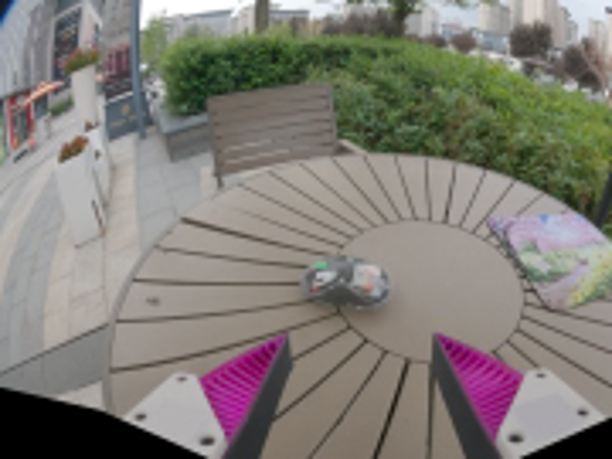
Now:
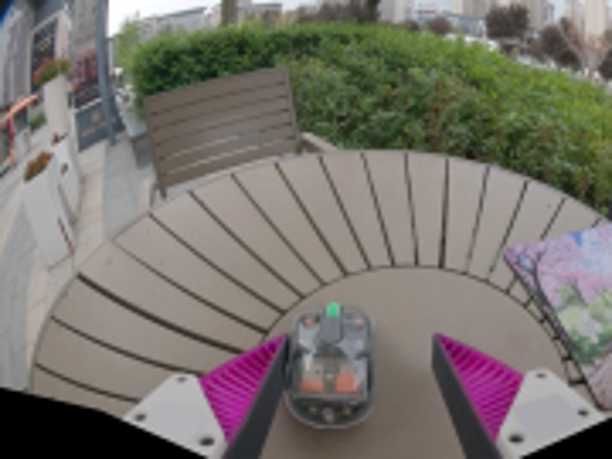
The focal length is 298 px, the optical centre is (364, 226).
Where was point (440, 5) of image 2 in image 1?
[465, 21]
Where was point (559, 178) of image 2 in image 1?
[561, 191]
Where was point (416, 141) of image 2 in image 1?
[436, 153]
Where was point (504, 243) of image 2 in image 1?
[488, 216]
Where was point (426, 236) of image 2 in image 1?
[436, 207]
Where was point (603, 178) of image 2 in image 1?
[599, 192]
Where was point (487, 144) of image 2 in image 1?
[500, 159]
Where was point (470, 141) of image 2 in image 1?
[484, 155]
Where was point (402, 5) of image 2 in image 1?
[429, 18]
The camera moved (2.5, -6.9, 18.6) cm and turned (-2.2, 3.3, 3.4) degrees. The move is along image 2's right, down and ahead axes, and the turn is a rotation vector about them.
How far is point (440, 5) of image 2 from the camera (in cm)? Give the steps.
Same point in image 1: (465, 21)
Lens distortion: too large to triangulate
Estimated depth ≈ 467.0 cm
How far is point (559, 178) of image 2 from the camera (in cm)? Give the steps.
Same point in image 1: (561, 191)
Lens distortion: too large to triangulate
Estimated depth ≈ 122.7 cm
